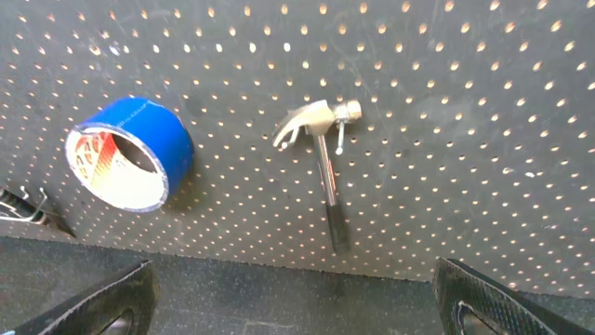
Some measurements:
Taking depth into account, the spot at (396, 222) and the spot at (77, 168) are 30 cm apart.
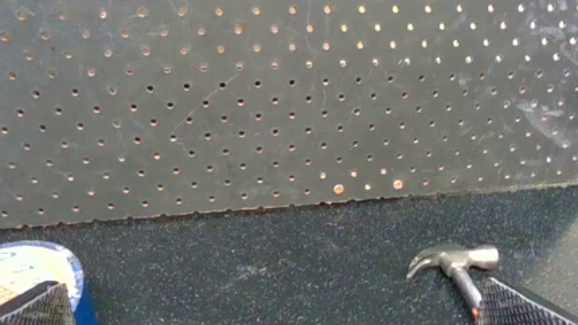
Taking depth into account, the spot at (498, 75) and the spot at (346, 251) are 19 cm apart.
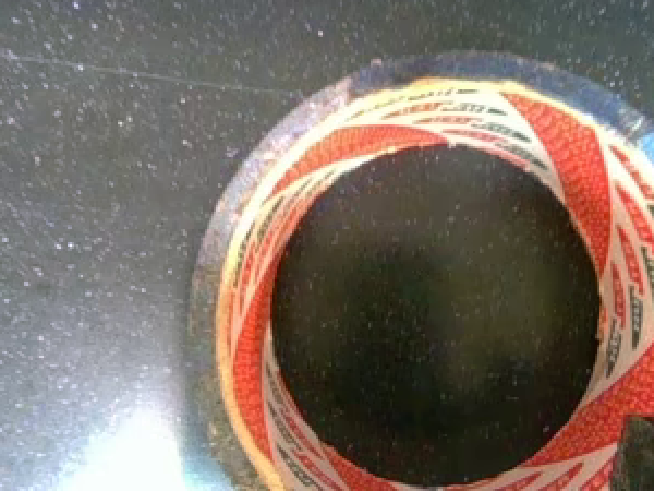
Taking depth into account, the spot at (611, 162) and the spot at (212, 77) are 10 cm apart.
